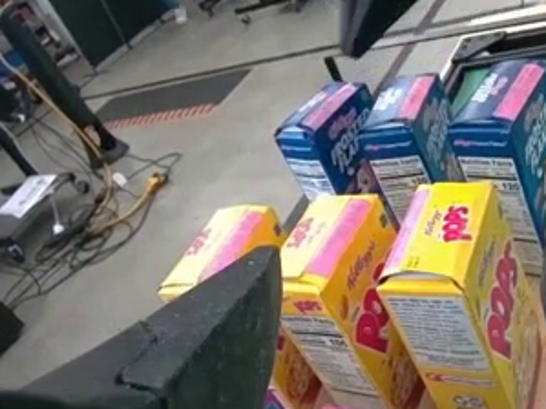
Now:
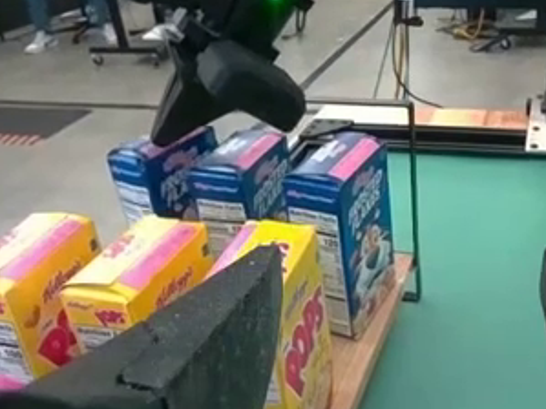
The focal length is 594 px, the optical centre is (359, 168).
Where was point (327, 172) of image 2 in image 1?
[493, 113]
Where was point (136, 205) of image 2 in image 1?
[311, 177]
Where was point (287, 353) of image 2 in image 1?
[488, 319]
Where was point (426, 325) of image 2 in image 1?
out of view
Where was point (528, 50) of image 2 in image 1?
out of view
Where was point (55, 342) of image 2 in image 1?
hidden
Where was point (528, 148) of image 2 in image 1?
out of view
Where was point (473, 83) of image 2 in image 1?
out of view
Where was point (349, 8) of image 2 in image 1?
out of view
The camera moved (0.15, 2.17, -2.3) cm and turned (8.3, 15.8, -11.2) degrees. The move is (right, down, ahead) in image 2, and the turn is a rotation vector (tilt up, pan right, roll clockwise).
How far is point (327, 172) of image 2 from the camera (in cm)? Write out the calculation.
Match in image 1: (493, 113)
Lens distortion: small
Without the rotation = (493, 113) rotated by (-8.3, -15.8, 11.2) degrees = (327, 210)
Disparity in y = 210 − 172 = 38 px
Pixels from centre = 210 − 168 = 42 px
Depth = (focal length × move down − pixels from centre × move ahead) / disparity = (594 × 2.17 − 42 × (-2.3)) / 38 = (1288.98 − (-96.6)) / 38 = 1385.58 / 38 = 36.5 cm
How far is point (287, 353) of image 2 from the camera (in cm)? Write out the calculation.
Match in image 1: (488, 319)
Lens distortion: small
Without the rotation = (488, 319) rotated by (-8.3, -15.8, 11.2) degrees = (284, 419)
Disparity in y = 419 − 353 = 66 px
Pixels from centre = 419 − 168 = 251 px
Depth = (focal length × move down − pixels from centre × move ahead) / disparity = (594 × 2.17 − 251 × (-2.3)) / 66 = (1288.98 − (-577.3)) / 66 = 1866.28 / 66 = 28.3 cm
